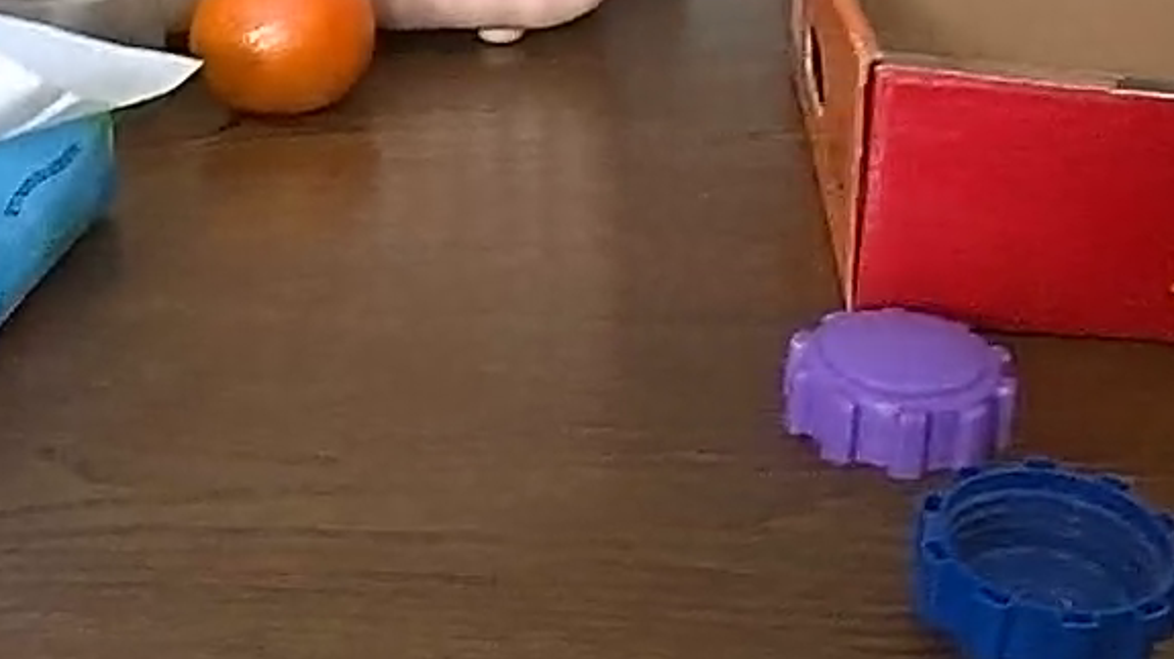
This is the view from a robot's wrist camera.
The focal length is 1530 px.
### relative to the red cardboard box near (1058, 127), is the purple lid near (899, 394) down or up in the photo
Options: down | up
down

### Would a 0.1m gap between the fingers be wide enough for the purple lid near (899, 394)?
Options: Yes | No
Yes

### the move from the blue lid near (1070, 560) to the purple lid near (899, 394) in camera left/right, up/down, forward/back?
Options: left by 0.027m, up by 0.035m and forward by 0.039m | right by 0.027m, down by 0.035m and forward by 0.039m | left by 0.027m, down by 0.035m and forward by 0.039m | right by 0.027m, up by 0.035m and forward by 0.039m
left by 0.027m, up by 0.035m and forward by 0.039m

### Which way sideways should the red cardboard box near (1058, 127) move so that it sits halfway across the photo horizontally?
Options: right | left
left

